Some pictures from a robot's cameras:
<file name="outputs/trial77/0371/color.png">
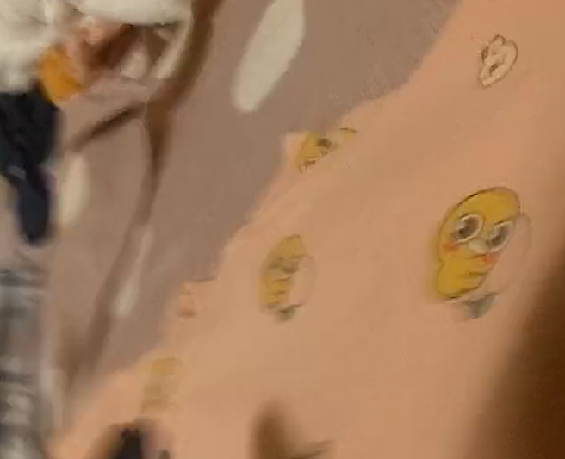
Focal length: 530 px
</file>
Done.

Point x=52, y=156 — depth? 575 mm
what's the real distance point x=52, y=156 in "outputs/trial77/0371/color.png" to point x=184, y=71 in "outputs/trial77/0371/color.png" 281 mm
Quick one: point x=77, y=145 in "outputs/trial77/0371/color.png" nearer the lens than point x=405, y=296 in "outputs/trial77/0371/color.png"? No
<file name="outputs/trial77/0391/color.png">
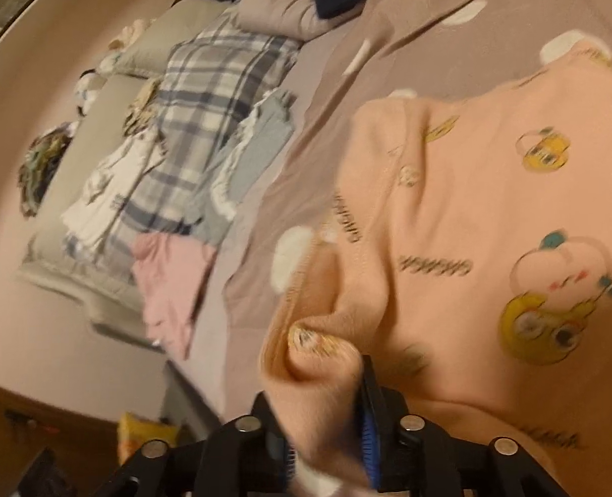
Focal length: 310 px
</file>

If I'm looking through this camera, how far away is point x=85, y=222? 596 mm
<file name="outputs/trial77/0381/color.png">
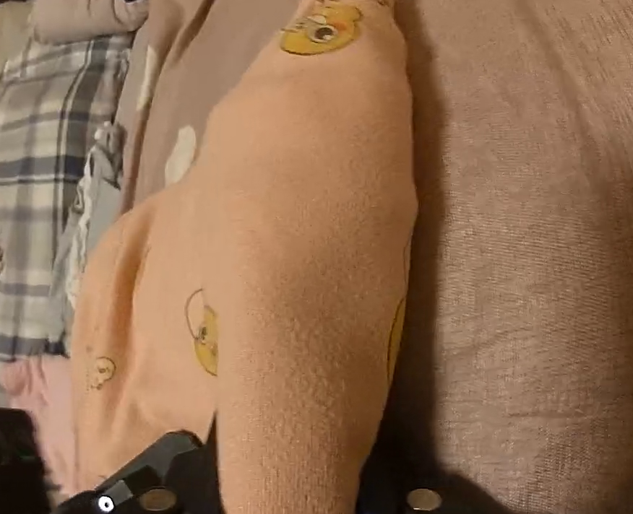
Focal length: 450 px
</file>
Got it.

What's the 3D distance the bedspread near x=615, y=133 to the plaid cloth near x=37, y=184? 717 mm
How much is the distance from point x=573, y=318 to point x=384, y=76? 69 mm
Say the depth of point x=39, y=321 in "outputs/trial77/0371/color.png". 778 mm
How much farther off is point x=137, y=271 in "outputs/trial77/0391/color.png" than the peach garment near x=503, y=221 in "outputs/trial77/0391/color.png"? 461 mm
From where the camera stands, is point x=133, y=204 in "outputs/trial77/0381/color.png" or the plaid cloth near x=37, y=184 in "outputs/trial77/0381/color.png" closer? Point x=133, y=204 in "outputs/trial77/0381/color.png"
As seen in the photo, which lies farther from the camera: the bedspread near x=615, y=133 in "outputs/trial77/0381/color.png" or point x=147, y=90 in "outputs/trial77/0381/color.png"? Point x=147, y=90 in "outputs/trial77/0381/color.png"
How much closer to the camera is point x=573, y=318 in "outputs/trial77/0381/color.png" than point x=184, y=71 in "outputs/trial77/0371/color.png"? 307 mm
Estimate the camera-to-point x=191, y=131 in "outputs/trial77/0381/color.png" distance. 288 mm
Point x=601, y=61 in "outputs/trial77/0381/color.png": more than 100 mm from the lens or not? No
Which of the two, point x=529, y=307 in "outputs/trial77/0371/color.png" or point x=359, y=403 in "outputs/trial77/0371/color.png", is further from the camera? Point x=359, y=403 in "outputs/trial77/0371/color.png"
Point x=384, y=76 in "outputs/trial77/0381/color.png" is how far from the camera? 101 mm
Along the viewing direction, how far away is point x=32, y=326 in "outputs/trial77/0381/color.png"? 567 mm
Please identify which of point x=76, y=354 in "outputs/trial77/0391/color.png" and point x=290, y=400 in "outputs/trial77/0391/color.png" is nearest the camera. Point x=290, y=400 in "outputs/trial77/0391/color.png"
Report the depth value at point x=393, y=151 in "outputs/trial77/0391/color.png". 169 mm
